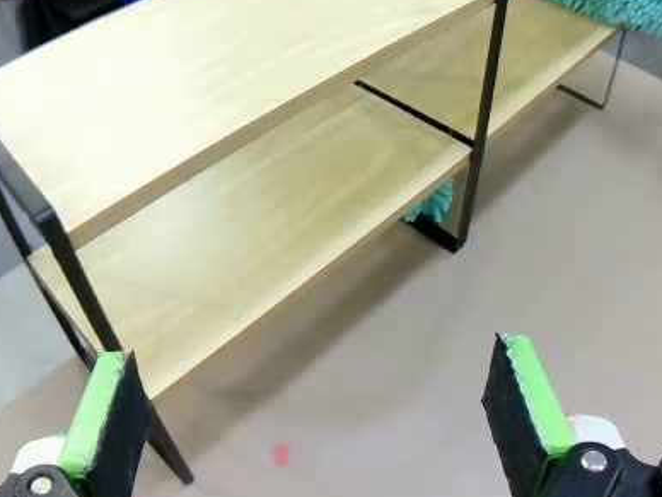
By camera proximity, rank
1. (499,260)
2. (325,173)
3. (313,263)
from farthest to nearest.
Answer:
(499,260) > (325,173) > (313,263)

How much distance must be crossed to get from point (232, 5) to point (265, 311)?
0.243m

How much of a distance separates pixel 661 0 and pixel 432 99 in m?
0.360

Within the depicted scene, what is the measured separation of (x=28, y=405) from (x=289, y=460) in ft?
0.912

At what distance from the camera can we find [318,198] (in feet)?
1.859

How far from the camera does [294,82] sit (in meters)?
0.385

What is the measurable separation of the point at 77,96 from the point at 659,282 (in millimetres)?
666

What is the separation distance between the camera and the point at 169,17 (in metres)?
0.444

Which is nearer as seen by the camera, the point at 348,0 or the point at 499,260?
the point at 348,0

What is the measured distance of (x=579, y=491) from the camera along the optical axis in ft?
0.286

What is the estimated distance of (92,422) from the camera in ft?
0.357

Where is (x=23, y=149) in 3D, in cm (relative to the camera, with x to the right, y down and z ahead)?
(-19.1, -5.9, 34.7)

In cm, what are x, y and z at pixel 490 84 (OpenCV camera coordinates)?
(14.9, -15.0, 54.7)

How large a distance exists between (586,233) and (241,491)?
0.514 m

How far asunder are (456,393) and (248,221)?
0.270 meters

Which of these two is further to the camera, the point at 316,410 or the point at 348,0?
the point at 316,410

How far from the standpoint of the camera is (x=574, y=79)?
3.152ft

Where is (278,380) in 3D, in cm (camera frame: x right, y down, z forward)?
(-5.3, 13.5, 62.3)

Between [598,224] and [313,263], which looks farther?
[598,224]

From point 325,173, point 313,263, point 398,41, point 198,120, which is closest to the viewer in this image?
point 198,120

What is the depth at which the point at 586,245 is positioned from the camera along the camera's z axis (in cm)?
73.1

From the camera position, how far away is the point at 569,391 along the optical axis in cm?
60.2

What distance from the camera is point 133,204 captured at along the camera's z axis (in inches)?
12.93
